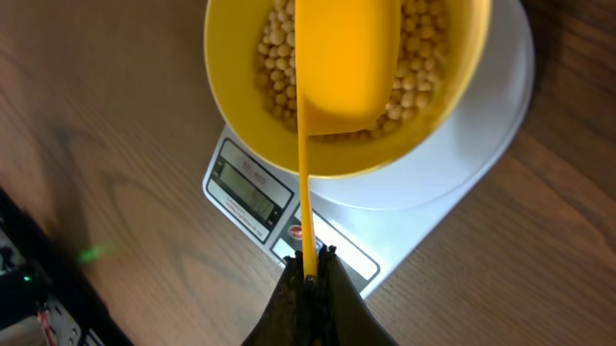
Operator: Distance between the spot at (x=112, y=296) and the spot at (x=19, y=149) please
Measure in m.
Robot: 0.233 m
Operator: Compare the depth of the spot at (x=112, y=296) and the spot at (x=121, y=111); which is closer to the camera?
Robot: the spot at (x=121, y=111)
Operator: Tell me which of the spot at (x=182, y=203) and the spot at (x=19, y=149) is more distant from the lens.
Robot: the spot at (x=19, y=149)
